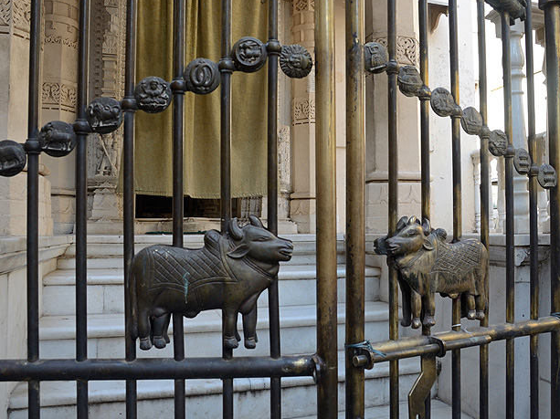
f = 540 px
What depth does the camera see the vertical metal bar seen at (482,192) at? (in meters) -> Estimated at 1.382 metres.
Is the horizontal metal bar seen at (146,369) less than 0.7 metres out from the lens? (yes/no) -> No.
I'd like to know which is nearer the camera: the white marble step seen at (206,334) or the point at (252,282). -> It's the point at (252,282).
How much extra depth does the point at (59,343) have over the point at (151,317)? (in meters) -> My estimate is 0.918 metres.
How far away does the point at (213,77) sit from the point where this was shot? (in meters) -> Around 1.109 metres.
